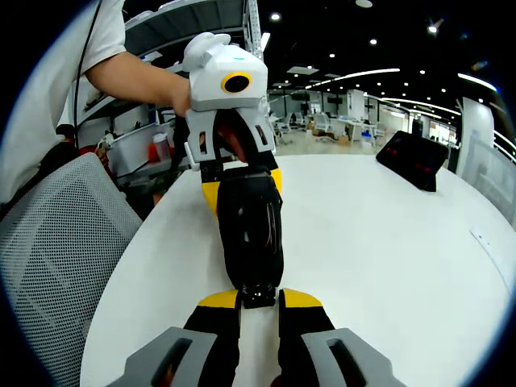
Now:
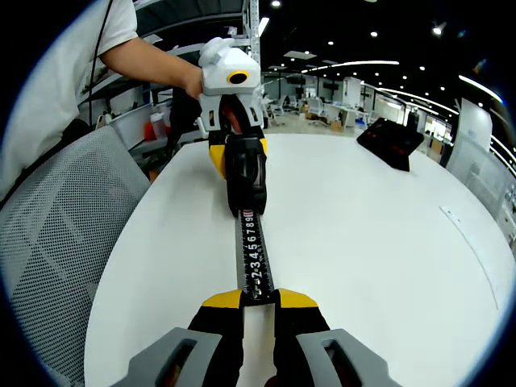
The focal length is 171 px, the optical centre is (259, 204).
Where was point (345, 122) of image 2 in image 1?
[352, 136]
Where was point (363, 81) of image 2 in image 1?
[366, 92]
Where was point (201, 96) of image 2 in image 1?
[189, 113]
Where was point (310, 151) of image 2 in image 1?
[330, 177]
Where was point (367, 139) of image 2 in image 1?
[387, 157]
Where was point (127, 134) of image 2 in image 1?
[130, 155]
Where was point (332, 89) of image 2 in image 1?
[336, 103]
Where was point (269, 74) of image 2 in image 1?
[274, 92]
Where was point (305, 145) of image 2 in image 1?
[322, 169]
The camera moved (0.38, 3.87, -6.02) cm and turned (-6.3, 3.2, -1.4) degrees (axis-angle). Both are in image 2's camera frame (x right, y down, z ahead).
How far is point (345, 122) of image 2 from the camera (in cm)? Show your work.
In image 1: (352, 136)
Lens distortion: too large to triangulate
Depth ≈ 339.9 cm
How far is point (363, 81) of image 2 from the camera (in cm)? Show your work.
In image 1: (366, 92)
Lens distortion: too large to triangulate
Depth ≈ 367.3 cm
